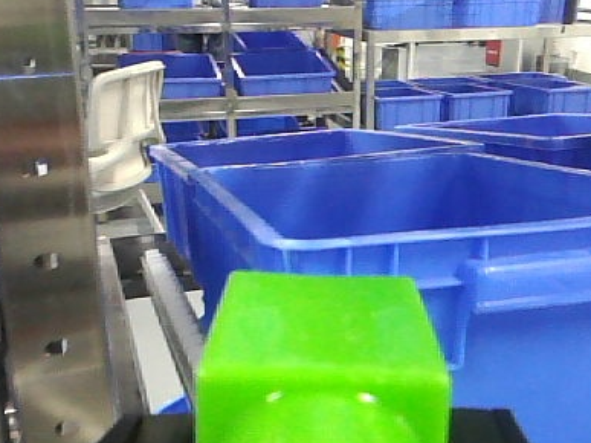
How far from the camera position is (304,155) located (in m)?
1.13

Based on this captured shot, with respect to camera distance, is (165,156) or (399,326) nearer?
(399,326)

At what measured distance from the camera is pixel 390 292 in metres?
0.11

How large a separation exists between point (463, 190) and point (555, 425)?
1.339 ft

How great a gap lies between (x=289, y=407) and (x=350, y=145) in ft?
3.59

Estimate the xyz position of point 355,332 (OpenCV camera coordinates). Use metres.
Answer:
(0.008, 0.014, 0.098)

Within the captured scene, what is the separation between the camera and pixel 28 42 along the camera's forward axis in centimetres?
33.0

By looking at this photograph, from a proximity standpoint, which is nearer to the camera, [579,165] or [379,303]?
[379,303]

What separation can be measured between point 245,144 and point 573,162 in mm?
453

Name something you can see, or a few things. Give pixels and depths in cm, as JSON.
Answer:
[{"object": "moulded blue bin", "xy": [550, 265], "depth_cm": 40.0}, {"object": "green block", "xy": [321, 373], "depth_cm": 8.7}]

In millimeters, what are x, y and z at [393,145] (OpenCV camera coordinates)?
(138, -107, 1067)

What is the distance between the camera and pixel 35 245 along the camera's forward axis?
0.36 meters

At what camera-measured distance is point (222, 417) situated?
87 mm

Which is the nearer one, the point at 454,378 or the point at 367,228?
the point at 454,378

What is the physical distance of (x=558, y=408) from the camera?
17.45 inches

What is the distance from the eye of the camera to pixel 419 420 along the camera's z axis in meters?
0.09

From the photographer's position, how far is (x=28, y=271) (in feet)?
1.18

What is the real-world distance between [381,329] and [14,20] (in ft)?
0.92
